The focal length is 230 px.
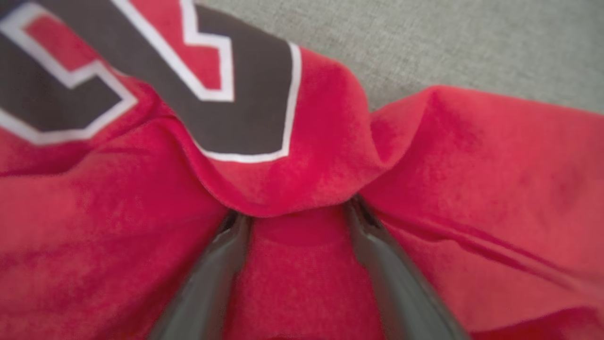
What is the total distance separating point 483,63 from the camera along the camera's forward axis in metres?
0.09

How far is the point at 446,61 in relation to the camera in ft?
0.31

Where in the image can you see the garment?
(472, 165)

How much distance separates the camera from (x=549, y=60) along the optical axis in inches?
3.49

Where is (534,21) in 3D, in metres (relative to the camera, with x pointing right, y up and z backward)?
(0.103, 0.063, -0.094)

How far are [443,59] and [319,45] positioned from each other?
0.05 metres

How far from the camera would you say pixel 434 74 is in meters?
0.09

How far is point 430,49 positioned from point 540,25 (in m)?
0.05

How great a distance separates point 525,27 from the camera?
9.4 cm

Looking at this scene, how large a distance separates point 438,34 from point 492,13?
28mm

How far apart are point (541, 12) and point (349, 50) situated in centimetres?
8.9

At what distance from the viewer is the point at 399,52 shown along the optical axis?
9.7cm

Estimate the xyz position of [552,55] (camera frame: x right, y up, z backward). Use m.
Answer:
(0.105, 0.045, -0.089)

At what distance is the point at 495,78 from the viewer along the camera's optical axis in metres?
0.09

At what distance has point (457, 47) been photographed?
0.308 feet
